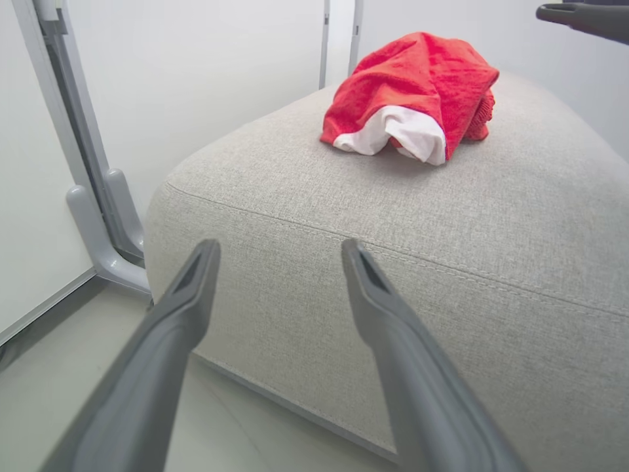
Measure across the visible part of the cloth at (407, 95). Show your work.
True span ≈ 15.3 cm
Opposite edges: (343, 83), (491, 112)
Apparent span = √((491 - 343)² + (112 - 83)²) = 151 px
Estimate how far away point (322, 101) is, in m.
0.540
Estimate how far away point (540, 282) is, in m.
0.214
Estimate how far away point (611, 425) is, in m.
0.197
